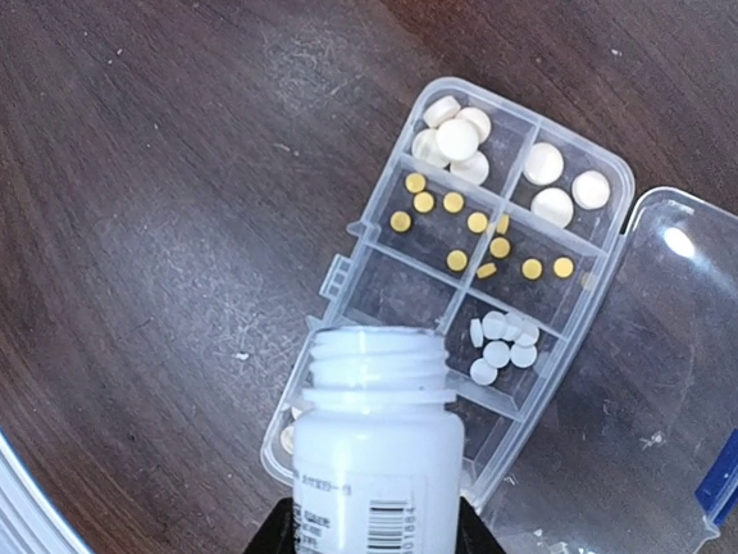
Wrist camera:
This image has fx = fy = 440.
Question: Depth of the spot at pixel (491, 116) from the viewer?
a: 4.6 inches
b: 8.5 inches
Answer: a

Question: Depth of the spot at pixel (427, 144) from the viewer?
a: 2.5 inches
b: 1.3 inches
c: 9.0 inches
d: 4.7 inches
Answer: d

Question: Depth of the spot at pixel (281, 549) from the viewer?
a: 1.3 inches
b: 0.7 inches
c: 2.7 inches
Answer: c

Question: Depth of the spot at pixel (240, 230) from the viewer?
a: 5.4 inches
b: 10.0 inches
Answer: a

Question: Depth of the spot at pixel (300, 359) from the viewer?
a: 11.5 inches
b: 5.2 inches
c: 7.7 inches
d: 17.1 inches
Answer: b

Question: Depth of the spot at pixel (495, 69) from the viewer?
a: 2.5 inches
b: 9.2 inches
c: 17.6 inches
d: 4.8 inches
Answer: d

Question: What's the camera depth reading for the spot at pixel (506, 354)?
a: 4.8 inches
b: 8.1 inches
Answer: a

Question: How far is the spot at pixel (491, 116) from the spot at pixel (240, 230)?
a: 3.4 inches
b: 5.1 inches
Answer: a

